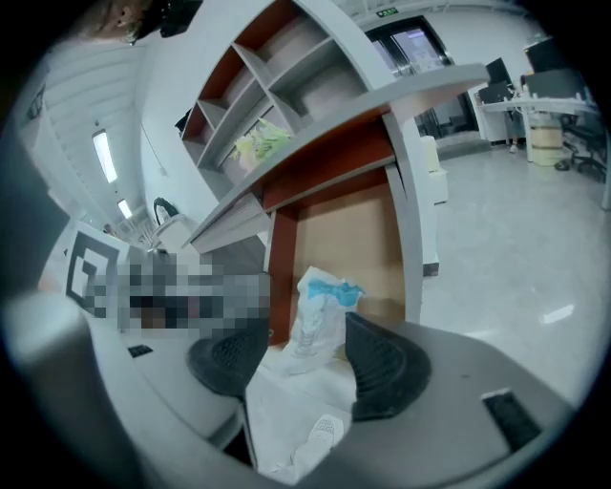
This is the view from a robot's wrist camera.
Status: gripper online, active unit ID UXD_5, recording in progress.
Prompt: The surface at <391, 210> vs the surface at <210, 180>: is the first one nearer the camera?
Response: yes

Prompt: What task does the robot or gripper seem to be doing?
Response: Moving a white and blue item at a shelving unit

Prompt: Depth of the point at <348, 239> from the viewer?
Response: 19.9cm

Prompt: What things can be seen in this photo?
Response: A grey and reddish-brown shelving unit, a white item with a blue part, black gripper fingers, a black-and-white square marker, and office desks and chairs in the background.

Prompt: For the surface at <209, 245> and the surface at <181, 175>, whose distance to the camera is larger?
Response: the surface at <181, 175>

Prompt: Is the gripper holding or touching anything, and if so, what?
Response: It seems to be holding a white, soft-looking item with a blue part between its two black fingers.

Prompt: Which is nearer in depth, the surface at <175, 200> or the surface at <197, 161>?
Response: the surface at <197, 161>

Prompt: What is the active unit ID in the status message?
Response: UXD_5

